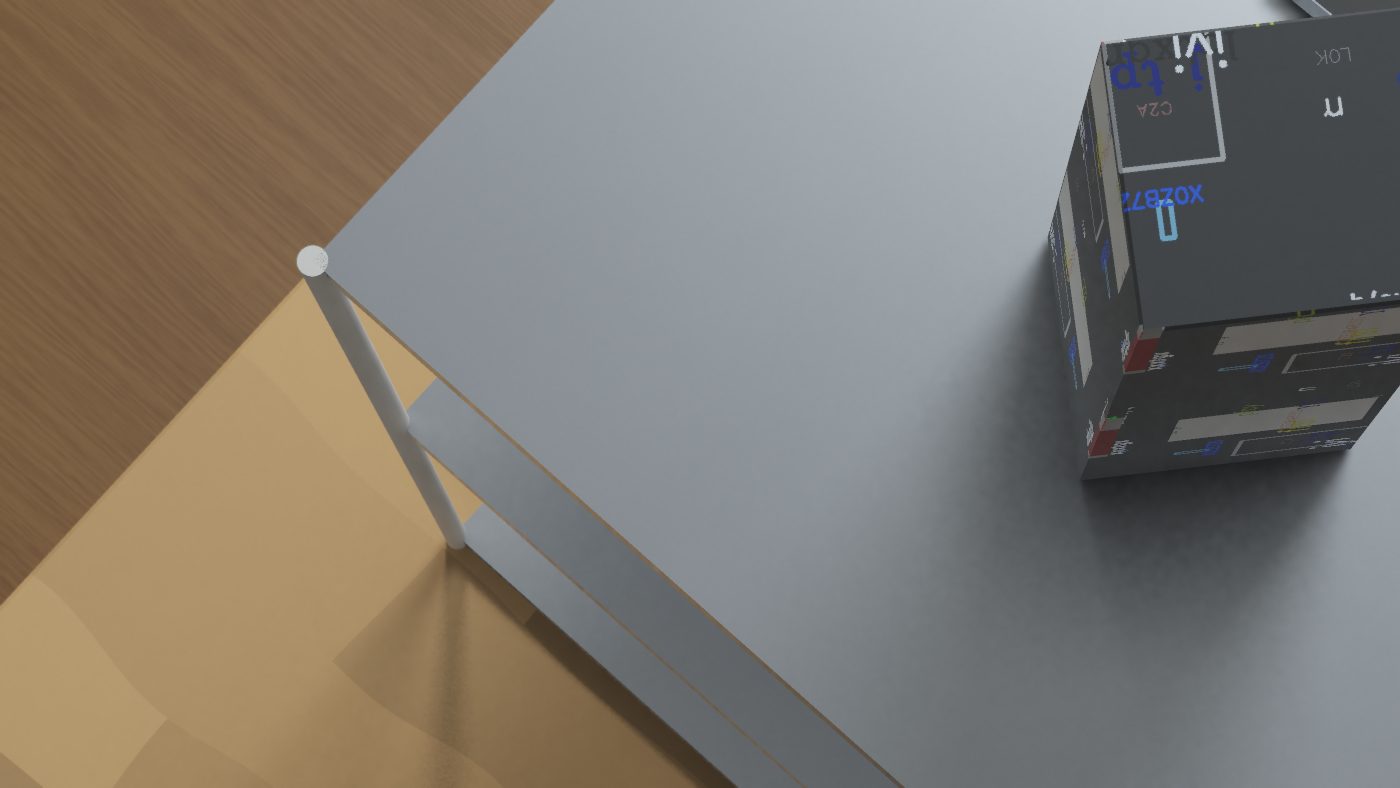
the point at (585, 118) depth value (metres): 1.1
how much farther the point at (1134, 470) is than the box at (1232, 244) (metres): 0.2
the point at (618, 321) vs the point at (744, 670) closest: point at (618, 321)
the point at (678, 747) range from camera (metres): 1.6
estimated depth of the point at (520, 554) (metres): 1.6
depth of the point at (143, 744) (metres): 1.6
